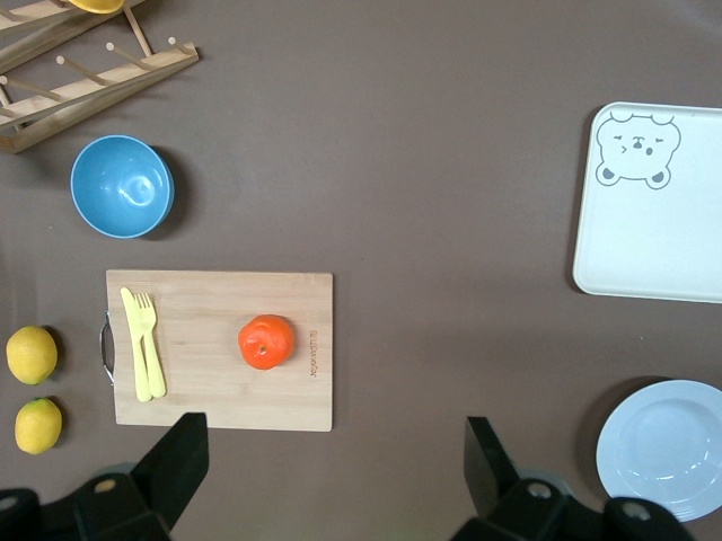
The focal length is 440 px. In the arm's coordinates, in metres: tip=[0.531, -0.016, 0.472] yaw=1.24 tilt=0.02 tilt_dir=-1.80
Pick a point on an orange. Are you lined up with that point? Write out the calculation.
Orange: at (266, 340)
Going straight down, the gripper lands at: (365, 288)
Gap right in the image ≈ -0.131 m
Gap up in the image ≈ -0.061 m
Image right, in the arm's axes = (cos(yaw), sin(yaw)) = (cos(1.24), sin(1.24)) = (0.325, 0.946)
Image up, in the arm's axes = (-sin(yaw), cos(yaw)) = (-0.946, 0.325)
Move = gap right × image right + gap up × image up = -0.131 × (0.325, 0.946) + (-0.061) × (-0.946, 0.325) = (0.015, -0.144) m
New position = tip + move = (0.531, -0.016) + (0.015, -0.144) = (0.546, -0.160) m
Length of the move = √(0.015² + (-0.144)²) = 0.145 m
Lined up (within 0.02 m)? 0.145 ≥ 0.02, so no
